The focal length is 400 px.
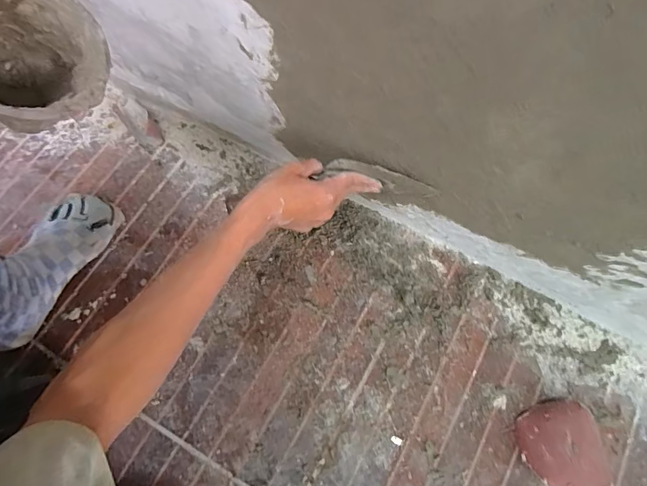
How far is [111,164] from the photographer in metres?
0.629

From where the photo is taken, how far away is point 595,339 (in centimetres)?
51.5

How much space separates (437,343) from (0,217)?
0.651 m

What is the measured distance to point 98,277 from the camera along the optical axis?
0.569 m

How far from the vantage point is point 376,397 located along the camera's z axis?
0.507 metres

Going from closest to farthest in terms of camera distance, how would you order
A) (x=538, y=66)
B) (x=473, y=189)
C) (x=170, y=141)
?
(x=538, y=66), (x=473, y=189), (x=170, y=141)

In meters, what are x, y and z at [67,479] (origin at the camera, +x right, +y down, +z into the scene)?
(-0.159, 0.147, 0.265)

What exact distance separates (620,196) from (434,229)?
0.793 ft

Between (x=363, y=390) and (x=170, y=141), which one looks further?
(x=170, y=141)

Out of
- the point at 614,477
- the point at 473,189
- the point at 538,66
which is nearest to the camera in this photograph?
the point at 538,66

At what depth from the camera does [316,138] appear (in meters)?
0.500

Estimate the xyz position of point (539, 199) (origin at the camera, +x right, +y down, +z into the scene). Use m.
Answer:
(0.208, -0.042, 0.368)

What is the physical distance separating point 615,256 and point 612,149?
15.7 cm

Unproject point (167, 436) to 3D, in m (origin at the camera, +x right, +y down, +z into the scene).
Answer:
(-0.187, 0.234, 0.503)

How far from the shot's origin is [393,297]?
0.541 meters

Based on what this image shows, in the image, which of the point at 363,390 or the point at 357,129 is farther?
the point at 363,390

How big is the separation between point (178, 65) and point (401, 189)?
0.325 m

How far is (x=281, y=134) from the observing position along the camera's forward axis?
529 mm

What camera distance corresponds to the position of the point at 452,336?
1.725ft

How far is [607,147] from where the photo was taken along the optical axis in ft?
0.917

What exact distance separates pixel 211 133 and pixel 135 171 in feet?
0.422

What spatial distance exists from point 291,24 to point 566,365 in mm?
517

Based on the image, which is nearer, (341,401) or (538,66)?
(538,66)
